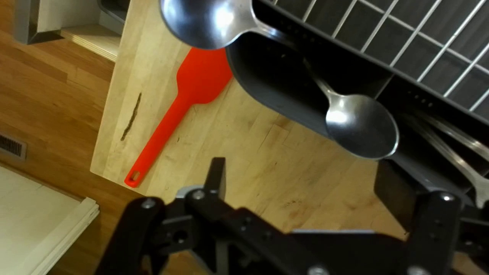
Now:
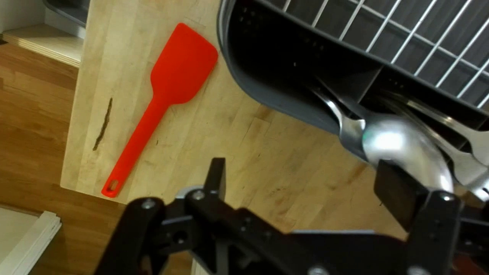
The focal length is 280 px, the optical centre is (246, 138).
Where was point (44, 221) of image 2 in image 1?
[85, 207]
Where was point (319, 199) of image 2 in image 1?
[336, 218]
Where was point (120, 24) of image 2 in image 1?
[154, 25]
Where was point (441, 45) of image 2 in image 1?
[479, 63]
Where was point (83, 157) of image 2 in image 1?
[111, 146]
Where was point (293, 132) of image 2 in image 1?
[313, 144]
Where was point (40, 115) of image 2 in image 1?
[93, 109]
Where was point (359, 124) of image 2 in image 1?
moved
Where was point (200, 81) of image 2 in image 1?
[222, 84]
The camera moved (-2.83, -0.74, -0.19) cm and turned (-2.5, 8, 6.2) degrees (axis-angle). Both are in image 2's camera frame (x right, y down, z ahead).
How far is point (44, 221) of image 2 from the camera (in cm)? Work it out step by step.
Match in image 1: (85, 207)
Lens distortion: small
With the camera's turn undone = (85, 207) rotated by (2.5, -8, -6.2) degrees = (39, 221)
Shift in x = 39 - 44 = -5 px, too small to triangulate
Depth by eye ~ 152.1 cm
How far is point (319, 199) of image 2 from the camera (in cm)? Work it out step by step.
Match in image 1: (336, 218)
Lens distortion: small
With the camera's turn undone = (336, 218) rotated by (2.5, -8, -6.2) degrees = (301, 195)
Shift in x = 301 - 319 = -18 px
Pixels from centre = 301 - 246 = 55 px
Depth = (focal length * move right - pixels from centre * move ahead) / shift = (280 * (-2.83) - 55 * (-0.19)) / (-18) = (-792.4 - (-10.45)) / (-18) = -781.95 / (-18) = 43.4 cm
